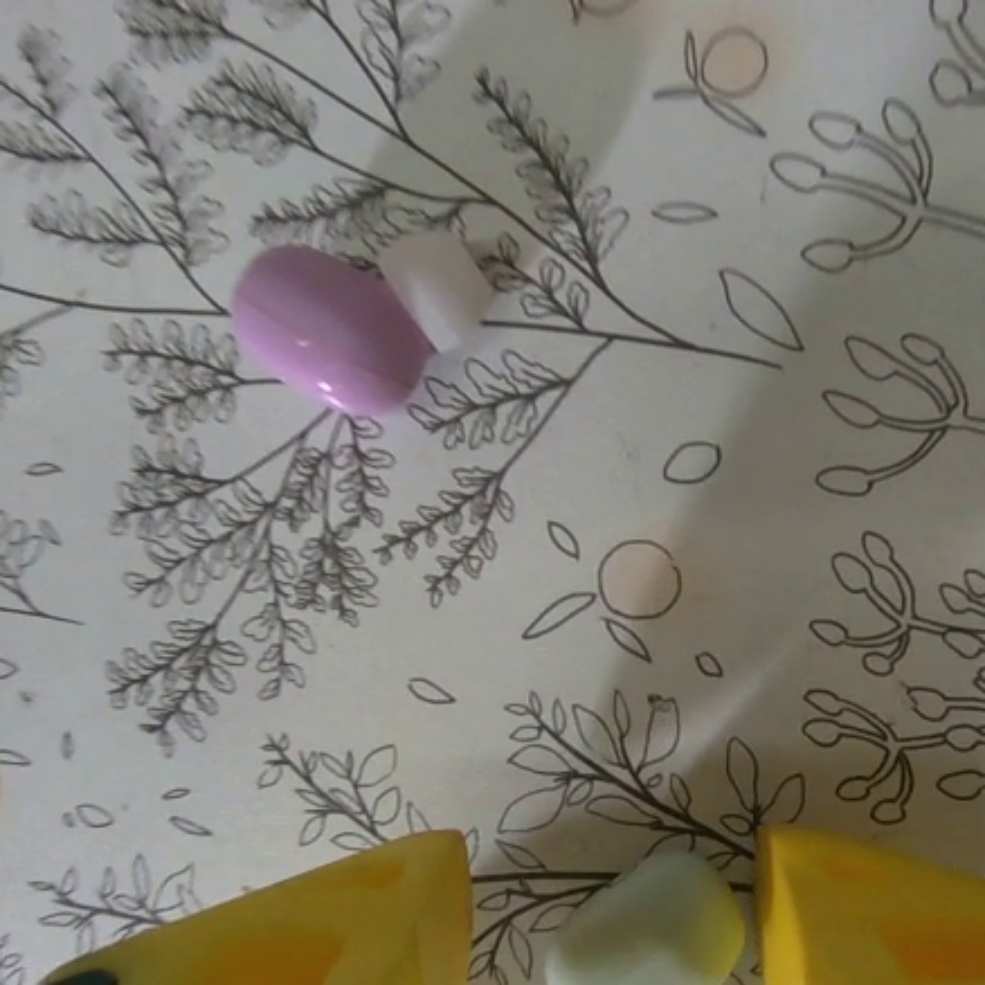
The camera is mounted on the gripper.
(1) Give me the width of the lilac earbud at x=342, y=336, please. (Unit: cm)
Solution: 1.4
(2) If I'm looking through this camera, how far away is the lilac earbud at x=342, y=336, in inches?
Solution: 3.4
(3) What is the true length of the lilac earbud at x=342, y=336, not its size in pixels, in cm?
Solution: 2.6
